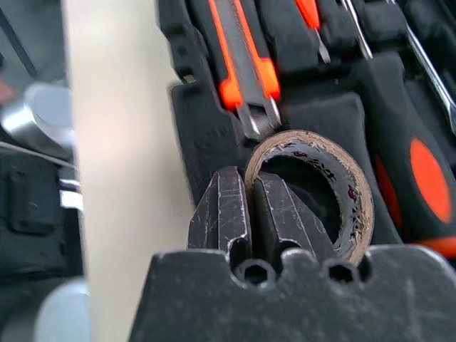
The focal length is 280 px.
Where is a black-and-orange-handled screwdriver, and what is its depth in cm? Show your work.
Position in the image: (226, 23)
Opposite edges: (216, 73), (269, 56)
Span in pixels = √((269 - 216)² + (73 - 56)²) = 56 px
Real span ≈ 2.8 cm
Distance = focal length × real span / span in pixels = 280 × 2.8 / 56 = 14.0 cm
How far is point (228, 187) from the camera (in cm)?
8.2
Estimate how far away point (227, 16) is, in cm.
14.8
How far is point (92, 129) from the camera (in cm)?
16.9
